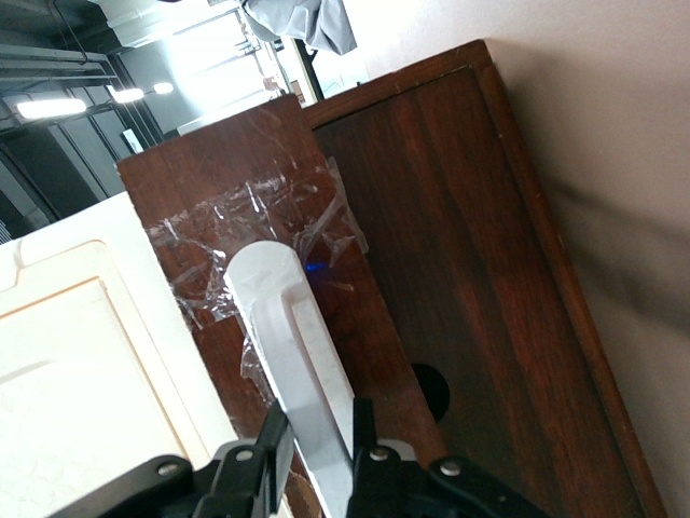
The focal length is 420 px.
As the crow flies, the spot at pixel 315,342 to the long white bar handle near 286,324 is sixteen millimetres.
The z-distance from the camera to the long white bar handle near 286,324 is one hundred forty-six millimetres.
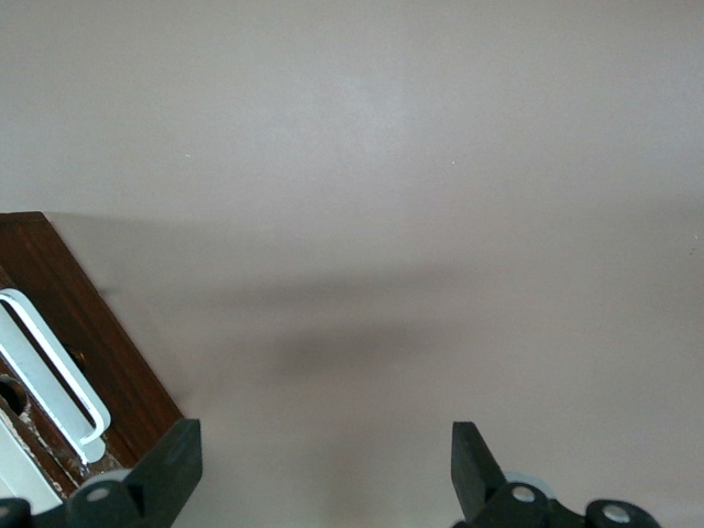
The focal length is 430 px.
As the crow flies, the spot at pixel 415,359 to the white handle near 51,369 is four hundred twenty-four millimetres.
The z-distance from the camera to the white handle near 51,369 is four hundred sixteen millimetres.
